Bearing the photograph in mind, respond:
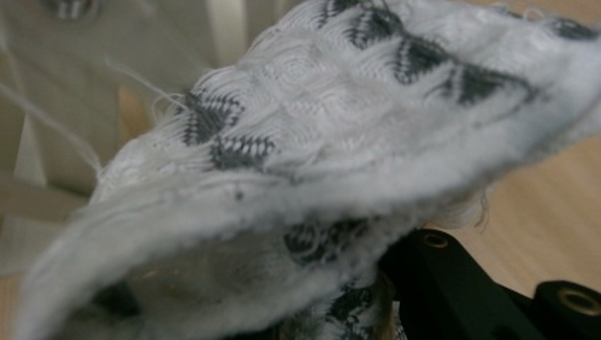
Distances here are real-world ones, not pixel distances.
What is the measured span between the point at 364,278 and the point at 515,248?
0.281ft

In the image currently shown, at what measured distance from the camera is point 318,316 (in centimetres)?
7.0

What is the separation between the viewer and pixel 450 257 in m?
0.065

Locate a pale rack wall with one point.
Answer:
(64, 91)

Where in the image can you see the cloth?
(340, 142)

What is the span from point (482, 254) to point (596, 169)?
0.082 meters

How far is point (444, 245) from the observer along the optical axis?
70 millimetres

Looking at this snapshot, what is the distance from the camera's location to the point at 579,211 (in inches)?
5.15

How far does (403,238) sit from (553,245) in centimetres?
9.1

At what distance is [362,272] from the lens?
0.072 metres

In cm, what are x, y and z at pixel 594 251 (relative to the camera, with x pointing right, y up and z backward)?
(11.8, -3.2, -12.2)

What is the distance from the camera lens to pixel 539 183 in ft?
0.449

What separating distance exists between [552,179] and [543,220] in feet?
0.077

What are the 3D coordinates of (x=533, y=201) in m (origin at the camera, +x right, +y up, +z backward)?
(0.102, -0.013, -0.132)

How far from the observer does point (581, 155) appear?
0.146 metres

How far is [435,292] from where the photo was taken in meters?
0.058
